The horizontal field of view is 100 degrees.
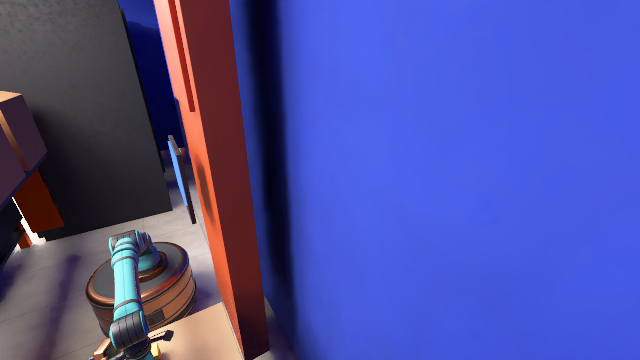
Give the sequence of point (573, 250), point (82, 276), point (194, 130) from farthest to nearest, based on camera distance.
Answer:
point (82, 276)
point (194, 130)
point (573, 250)

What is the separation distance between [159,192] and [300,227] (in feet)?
8.750

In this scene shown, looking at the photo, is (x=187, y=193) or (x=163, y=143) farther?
(x=163, y=143)

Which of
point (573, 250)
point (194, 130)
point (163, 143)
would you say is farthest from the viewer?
point (163, 143)

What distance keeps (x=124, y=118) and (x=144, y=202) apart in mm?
967

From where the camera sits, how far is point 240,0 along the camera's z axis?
1214mm

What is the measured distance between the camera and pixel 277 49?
1.011 meters

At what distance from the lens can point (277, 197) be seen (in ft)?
4.527

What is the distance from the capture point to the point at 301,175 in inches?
42.41

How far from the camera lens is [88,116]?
101.90 inches

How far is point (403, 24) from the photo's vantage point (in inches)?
20.75

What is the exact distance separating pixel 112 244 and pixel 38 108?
2.211 m

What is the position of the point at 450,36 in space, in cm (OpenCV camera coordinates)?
(22.0, -24.2, 45.5)

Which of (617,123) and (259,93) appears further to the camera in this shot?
(259,93)

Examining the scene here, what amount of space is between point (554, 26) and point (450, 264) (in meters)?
0.429

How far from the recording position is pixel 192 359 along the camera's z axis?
3.260 feet

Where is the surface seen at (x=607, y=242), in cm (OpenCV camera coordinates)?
(36.7, 8.0, 34.4)

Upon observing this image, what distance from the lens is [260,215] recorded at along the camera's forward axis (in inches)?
68.35

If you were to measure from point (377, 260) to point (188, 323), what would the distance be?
878 mm

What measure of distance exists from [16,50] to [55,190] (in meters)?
1.253

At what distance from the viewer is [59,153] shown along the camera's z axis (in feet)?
8.444

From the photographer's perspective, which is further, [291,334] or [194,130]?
[291,334]

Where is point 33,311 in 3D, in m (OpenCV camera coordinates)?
(-2.153, 0.988, 2.027)
